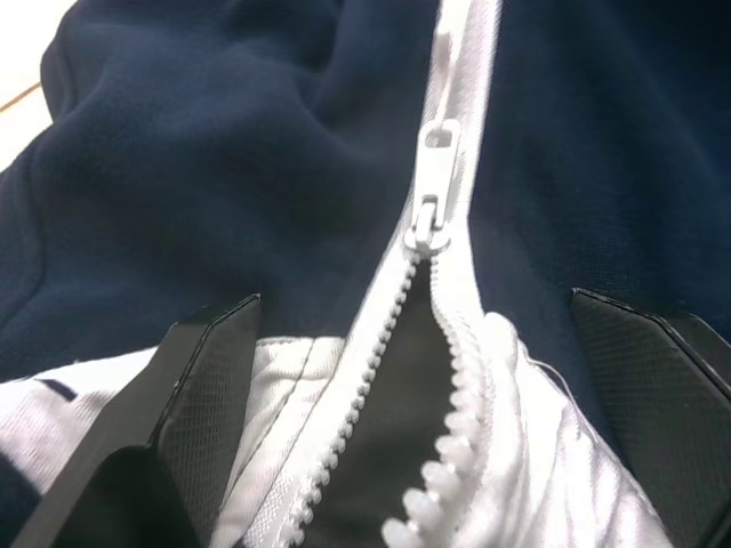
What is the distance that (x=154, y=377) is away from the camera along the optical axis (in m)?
0.065

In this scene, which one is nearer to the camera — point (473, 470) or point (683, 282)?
point (473, 470)

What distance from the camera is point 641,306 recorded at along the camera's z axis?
8.2 centimetres

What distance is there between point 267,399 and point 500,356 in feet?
0.156

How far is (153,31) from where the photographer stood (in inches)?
4.70

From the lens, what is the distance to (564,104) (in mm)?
110

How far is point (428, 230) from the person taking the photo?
9.9 cm

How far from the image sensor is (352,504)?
0.080 meters

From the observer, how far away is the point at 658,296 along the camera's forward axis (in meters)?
0.099

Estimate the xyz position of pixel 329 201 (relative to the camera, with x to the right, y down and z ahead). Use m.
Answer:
(-0.008, -0.017, 0.105)

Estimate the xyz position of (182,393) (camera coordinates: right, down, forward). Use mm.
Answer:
(-26, 17, 63)

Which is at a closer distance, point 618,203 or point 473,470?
point 473,470

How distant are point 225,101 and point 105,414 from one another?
0.073 m

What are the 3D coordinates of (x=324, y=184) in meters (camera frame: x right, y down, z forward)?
(-0.009, -0.021, 0.104)

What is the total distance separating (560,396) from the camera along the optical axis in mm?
86

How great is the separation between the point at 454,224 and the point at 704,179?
57mm

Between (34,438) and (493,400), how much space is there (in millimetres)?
77

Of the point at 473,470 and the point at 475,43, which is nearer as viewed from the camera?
the point at 473,470

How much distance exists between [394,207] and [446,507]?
6.6 centimetres

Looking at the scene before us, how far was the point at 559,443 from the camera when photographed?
0.079 m

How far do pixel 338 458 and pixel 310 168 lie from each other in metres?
0.062
